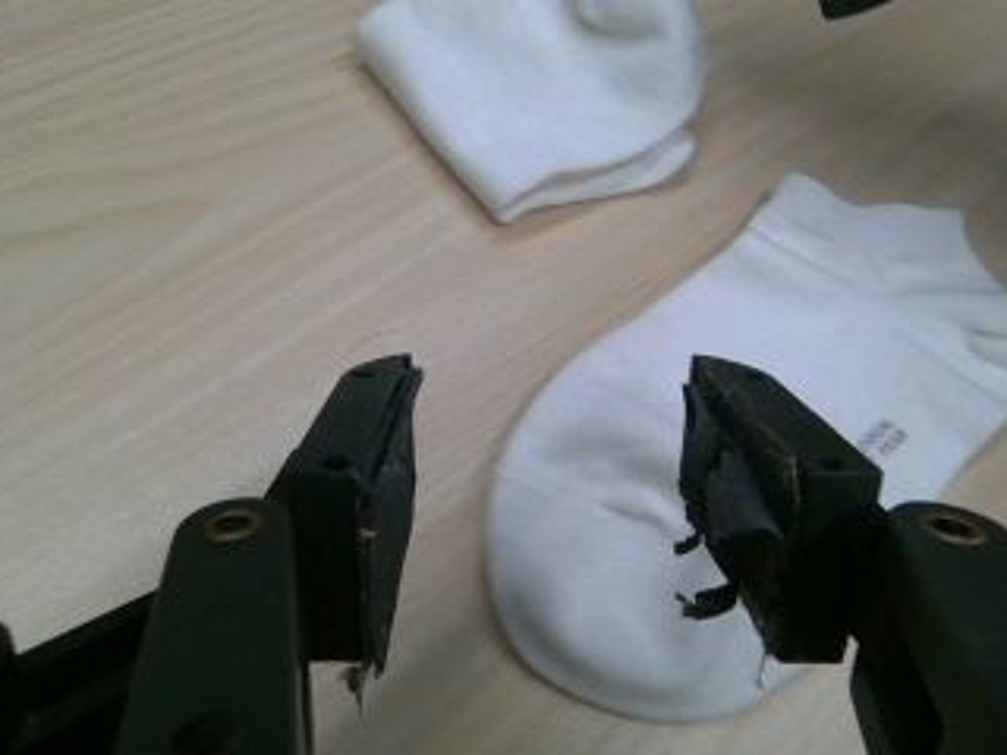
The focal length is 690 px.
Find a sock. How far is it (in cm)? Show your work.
Position in the image: (545, 86)
Edge pixels: (407, 111), (690, 111)
Apparent size = 690 - 407 = 283 px
Actual size ~ 8.4 cm
Distance = focal length * actual size / apparent size = 690 * 8.4 / 283 = 20.5 cm
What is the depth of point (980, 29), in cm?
29.2
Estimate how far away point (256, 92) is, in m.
0.20
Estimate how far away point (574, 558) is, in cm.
13.9
